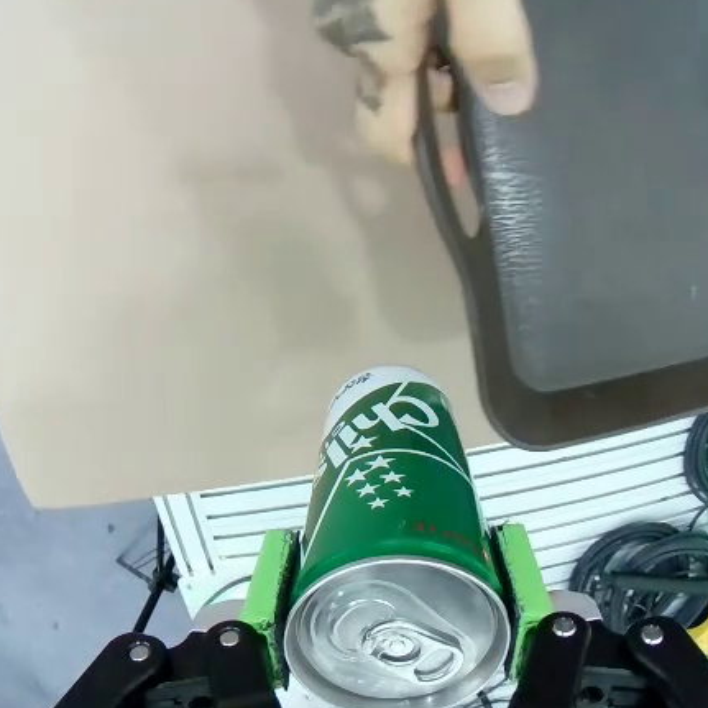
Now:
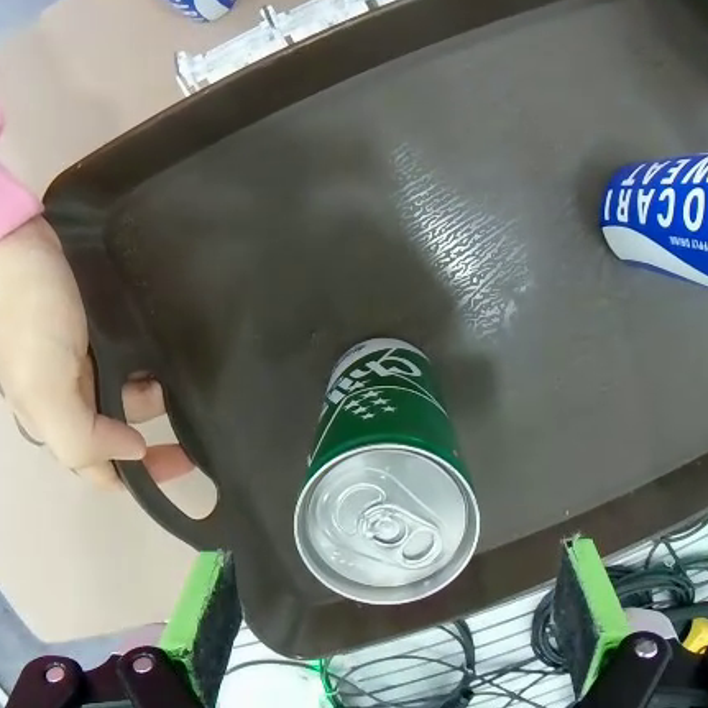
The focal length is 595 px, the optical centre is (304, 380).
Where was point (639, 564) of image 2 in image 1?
[685, 526]
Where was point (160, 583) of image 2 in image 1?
[228, 439]
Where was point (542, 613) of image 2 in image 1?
[588, 563]
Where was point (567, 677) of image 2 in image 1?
hidden
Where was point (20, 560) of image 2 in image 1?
[45, 390]
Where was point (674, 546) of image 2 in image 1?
out of view
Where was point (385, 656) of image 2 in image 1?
hidden
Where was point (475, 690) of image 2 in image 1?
hidden
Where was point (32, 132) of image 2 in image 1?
out of view
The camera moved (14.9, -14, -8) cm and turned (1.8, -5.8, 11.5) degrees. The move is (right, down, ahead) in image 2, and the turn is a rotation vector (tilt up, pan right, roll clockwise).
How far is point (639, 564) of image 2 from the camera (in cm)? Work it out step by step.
In image 1: (685, 526)
Lens distortion: too large to triangulate
Depth: about 67.2 cm
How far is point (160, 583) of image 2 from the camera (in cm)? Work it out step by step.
In image 1: (228, 439)
Lens distortion: too large to triangulate
Depth: about 58.5 cm
